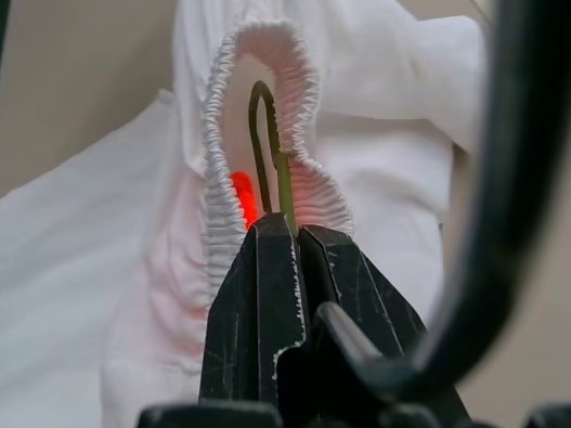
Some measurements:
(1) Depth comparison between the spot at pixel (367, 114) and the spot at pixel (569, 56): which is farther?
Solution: the spot at pixel (367, 114)
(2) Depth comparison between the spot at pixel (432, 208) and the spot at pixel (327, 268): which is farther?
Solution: the spot at pixel (432, 208)
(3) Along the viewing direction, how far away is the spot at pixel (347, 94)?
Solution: about 21.8 centimetres
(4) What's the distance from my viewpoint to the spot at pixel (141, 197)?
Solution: about 24.6 centimetres
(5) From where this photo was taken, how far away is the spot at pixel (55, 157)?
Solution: about 24.6 centimetres
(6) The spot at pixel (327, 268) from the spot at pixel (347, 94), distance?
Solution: about 16.3 centimetres
